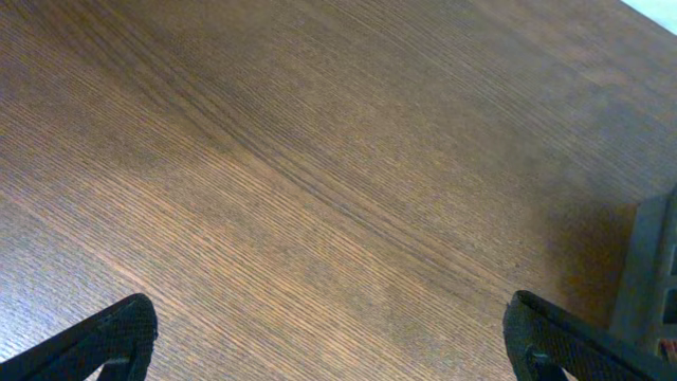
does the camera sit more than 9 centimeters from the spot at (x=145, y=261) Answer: Yes
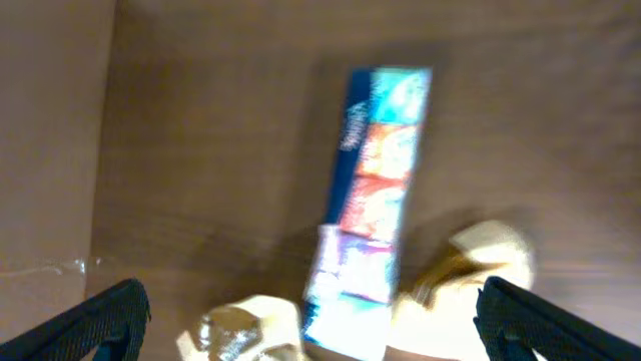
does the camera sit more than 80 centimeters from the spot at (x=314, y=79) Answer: No
